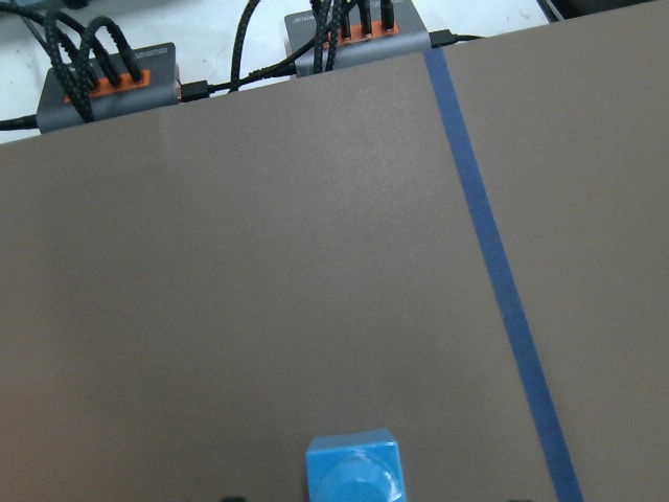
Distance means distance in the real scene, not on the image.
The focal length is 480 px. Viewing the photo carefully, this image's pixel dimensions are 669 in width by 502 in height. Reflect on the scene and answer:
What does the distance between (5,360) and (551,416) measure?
0.777 feet

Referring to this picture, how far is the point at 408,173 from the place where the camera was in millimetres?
233

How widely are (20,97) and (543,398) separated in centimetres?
40.6

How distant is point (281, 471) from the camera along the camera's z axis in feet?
0.653

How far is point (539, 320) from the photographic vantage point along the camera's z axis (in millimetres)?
214

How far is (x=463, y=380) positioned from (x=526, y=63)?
0.162 m

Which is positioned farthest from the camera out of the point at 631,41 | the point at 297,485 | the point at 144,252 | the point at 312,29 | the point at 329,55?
the point at 312,29

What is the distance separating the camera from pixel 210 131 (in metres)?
0.239

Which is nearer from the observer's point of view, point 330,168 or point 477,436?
point 477,436

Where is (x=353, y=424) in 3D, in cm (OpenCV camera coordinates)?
(0.8, 7.4, 20.4)

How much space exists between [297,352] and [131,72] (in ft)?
0.755

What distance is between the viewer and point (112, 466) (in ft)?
0.656

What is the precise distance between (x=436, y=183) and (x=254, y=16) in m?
0.243

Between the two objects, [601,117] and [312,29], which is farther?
[312,29]

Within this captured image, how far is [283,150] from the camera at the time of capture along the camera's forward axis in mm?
236

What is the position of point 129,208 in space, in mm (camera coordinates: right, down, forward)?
(-98, -19, 229)

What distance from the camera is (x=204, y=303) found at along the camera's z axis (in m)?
0.217

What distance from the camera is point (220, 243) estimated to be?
22.5 centimetres

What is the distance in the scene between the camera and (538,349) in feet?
0.691

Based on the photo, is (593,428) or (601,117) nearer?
(593,428)

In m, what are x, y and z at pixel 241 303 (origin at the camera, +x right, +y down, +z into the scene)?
(-0.042, 0.024, 0.217)

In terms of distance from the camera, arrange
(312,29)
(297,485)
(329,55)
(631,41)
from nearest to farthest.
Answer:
(297,485)
(631,41)
(329,55)
(312,29)

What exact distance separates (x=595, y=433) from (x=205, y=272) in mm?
182
